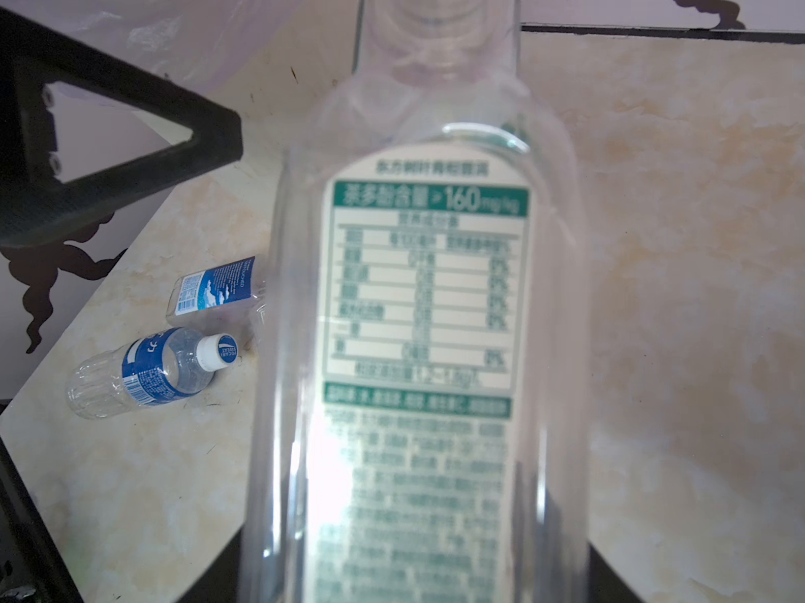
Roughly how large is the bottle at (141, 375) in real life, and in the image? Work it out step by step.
Actual size ≈ 16.5 cm
Edges: (67, 401), (236, 343)
Apparent size = √((236 − 67)² + (401 − 343)²) = 179 px
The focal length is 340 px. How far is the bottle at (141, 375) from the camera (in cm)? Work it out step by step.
Distance from the camera = focal length × actual size ÷ apparent size = 340 × 16.5 ÷ 179 = 31.3 cm
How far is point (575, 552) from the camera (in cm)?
6.3
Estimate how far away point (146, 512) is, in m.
0.32
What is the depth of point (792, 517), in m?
0.19
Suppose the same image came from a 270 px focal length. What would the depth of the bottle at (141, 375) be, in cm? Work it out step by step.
Distance from the camera = focal length × actual size ÷ apparent size = 270 × 16.5 ÷ 179 = 24.9 cm
